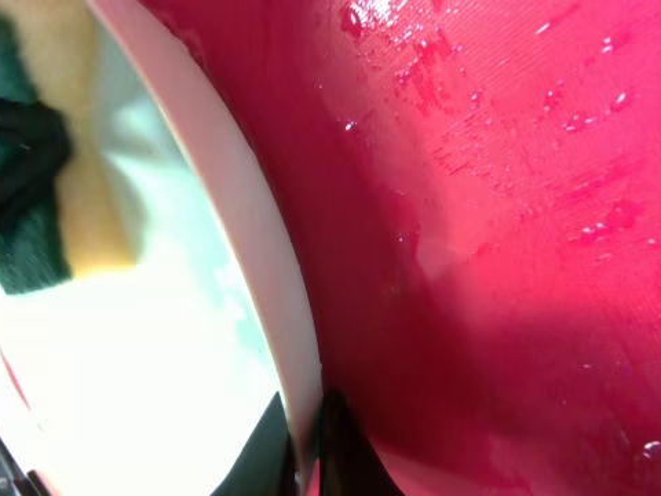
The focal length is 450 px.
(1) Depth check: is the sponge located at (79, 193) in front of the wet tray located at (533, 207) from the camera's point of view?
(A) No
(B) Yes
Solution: (A)
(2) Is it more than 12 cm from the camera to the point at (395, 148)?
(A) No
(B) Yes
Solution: (A)
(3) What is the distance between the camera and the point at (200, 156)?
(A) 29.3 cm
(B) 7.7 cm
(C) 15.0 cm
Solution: (B)
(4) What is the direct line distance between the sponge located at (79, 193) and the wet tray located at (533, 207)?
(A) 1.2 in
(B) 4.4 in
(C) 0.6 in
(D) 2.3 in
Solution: (B)
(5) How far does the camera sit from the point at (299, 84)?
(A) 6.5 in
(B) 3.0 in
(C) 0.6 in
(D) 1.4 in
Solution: (B)
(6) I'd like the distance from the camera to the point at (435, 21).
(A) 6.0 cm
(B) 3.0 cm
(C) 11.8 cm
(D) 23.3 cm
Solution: (A)
